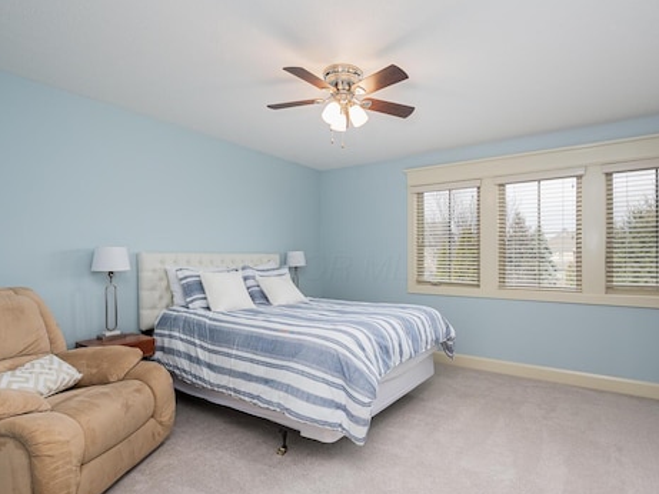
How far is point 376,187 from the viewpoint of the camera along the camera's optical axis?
5.02 m

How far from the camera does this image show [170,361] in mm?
3057

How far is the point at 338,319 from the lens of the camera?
291 centimetres

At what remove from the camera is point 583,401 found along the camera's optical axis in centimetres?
311

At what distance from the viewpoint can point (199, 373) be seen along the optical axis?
9.18ft

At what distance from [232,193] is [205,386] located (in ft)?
7.77

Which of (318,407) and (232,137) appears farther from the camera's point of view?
(232,137)

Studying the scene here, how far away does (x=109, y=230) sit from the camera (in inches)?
131

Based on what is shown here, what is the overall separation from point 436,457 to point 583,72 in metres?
2.78

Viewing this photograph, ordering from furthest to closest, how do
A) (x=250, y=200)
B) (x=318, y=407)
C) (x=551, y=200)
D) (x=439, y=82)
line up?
(x=250, y=200)
(x=551, y=200)
(x=439, y=82)
(x=318, y=407)

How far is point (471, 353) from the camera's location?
13.7 ft

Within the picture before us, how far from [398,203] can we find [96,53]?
11.2 ft

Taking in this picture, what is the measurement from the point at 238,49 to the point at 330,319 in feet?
6.46

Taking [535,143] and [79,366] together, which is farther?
[535,143]

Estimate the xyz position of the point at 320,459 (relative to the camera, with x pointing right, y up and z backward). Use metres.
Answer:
(-0.05, -1.34, -2.26)

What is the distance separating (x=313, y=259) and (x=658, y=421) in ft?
13.5

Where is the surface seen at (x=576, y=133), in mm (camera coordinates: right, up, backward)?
(2467, 1121, -3669)

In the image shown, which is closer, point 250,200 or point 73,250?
point 73,250

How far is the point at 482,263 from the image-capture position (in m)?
4.17

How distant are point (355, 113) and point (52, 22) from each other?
1.78 meters

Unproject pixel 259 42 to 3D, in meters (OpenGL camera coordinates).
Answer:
(-0.41, 1.22, -2.31)

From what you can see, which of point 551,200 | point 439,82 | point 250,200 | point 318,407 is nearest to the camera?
point 318,407

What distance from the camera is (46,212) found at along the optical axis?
9.64ft
